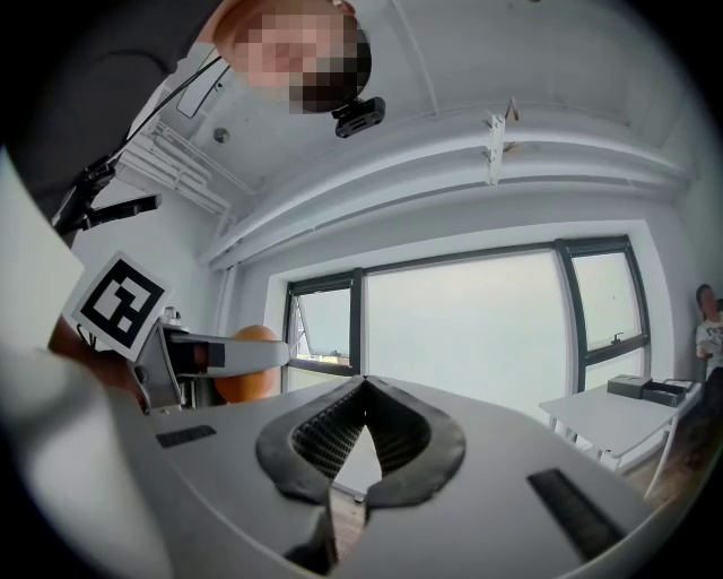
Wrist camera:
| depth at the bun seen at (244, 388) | 11.8 centimeters |
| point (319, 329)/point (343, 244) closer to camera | point (343, 244) |
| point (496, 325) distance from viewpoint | 101.2 centimeters |
